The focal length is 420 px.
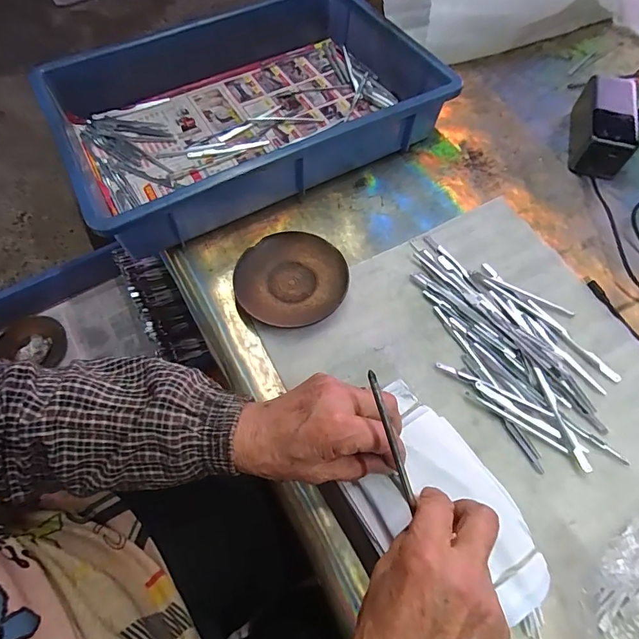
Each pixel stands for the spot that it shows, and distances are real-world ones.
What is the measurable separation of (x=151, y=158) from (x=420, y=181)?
341 mm

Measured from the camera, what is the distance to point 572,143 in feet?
1.770

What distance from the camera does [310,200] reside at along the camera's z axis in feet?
1.637

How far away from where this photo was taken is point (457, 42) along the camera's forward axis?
60.5 cm

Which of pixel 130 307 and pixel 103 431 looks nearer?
pixel 103 431

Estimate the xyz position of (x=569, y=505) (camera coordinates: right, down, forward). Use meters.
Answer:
(0.198, 0.148, 0.346)

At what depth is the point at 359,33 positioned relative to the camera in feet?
1.924

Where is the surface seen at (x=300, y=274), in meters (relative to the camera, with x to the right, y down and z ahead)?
(-0.021, -0.049, 0.443)

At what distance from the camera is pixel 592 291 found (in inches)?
17.26

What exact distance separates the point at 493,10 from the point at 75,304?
0.829 meters

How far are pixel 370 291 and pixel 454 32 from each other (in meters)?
0.434

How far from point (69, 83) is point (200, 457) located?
0.636 m

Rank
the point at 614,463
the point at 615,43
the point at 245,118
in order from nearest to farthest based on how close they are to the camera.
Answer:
the point at 614,463
the point at 245,118
the point at 615,43

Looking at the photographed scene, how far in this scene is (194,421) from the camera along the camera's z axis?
0.282 metres

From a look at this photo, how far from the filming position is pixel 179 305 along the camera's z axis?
0.682m

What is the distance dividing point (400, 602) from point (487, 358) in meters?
0.238

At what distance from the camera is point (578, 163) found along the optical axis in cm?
50.9

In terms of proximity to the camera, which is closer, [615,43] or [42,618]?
[42,618]

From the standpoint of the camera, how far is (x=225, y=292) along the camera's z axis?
1.414ft

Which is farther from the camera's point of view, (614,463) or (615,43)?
(615,43)

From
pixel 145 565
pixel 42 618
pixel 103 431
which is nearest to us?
pixel 42 618

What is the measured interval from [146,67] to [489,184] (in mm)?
513

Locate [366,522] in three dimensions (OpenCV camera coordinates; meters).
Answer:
(0.033, 0.145, 0.306)
